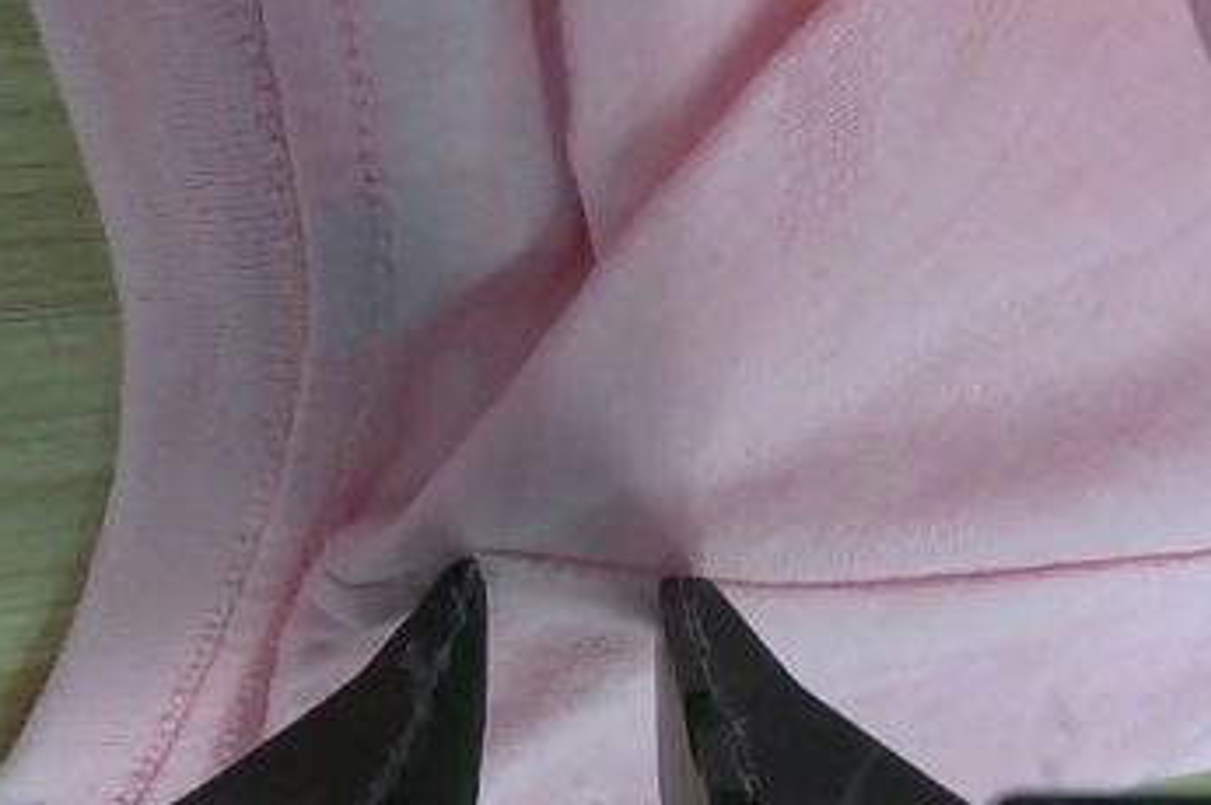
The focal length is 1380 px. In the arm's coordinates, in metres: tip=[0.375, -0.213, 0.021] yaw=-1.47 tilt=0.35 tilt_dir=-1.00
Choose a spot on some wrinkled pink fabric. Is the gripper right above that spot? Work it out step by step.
Wrinkled pink fabric: pixel (992, 117)
Going straight down, the gripper lands at: (573, 577)
Offset right in the image ≈ 0.038 m
Offset up in the image ≈ 0.052 m
Image right, in the arm's axes = (cos(yaw), sin(yaw)) = (cos(-1.47), sin(-1.47)) = (0.101, -0.995)
Image up, in the arm's axes = (-sin(yaw), cos(yaw)) = (0.995, 0.101)
Move = offset right × image right + offset up × image up = 0.038 × (0.101, -0.995) + 0.052 × (0.995, 0.101) = (0.056, -0.033) m
Target = tip + move = (0.375, -0.213) + (0.056, -0.033) = (0.431, -0.246) m
Distance to move = √(0.056² + (-0.033)²) = 0.065 m
Lined up (within 0.02 m)? 0.065 ≥ 0.02, so no
